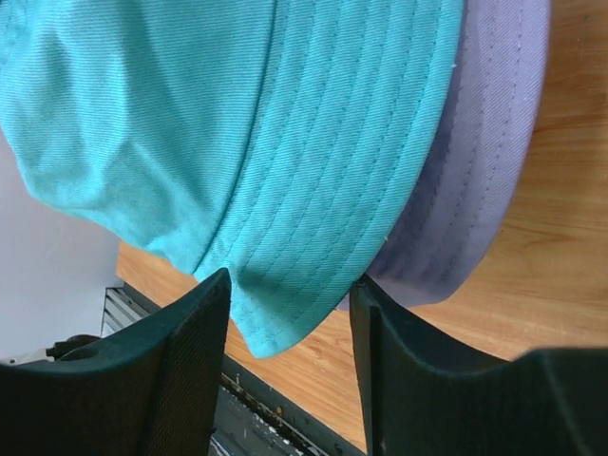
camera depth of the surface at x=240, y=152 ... 0.124 m.
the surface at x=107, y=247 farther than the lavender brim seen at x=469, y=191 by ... 0.709 m.
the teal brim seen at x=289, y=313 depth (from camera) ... 0.148 m.
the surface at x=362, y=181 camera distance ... 0.123 m.
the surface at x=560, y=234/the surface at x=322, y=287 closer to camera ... The surface at x=322, y=287.
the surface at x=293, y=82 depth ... 0.116 m.
